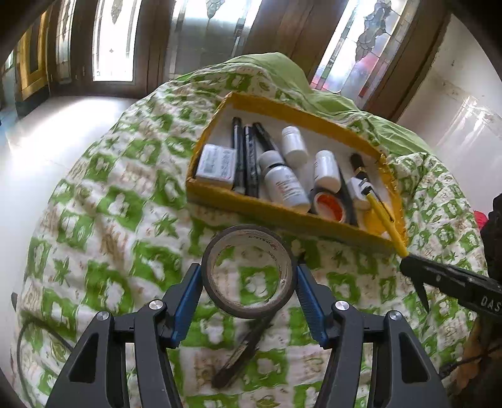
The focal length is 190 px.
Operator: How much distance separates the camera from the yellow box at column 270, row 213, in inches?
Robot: 7.0 inches
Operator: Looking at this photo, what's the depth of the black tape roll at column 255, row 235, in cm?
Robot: 12.1 centimeters
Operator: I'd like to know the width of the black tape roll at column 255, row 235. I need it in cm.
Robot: 5.5 centimeters
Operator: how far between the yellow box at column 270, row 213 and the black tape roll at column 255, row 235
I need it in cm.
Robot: 6.1 centimeters
